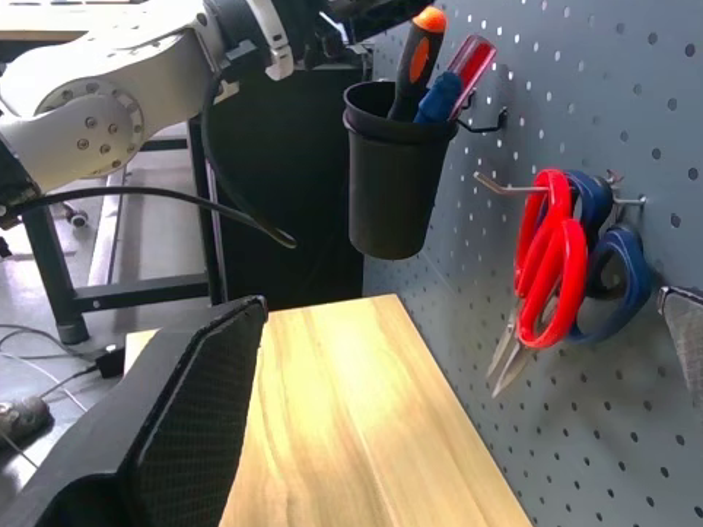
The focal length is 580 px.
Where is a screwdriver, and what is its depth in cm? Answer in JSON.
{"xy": [428, 28], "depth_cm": 35.7}
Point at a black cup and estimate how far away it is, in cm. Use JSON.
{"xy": [395, 156], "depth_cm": 38.9}
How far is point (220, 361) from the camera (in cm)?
8.3
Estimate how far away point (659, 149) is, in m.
0.264
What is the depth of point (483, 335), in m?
0.476
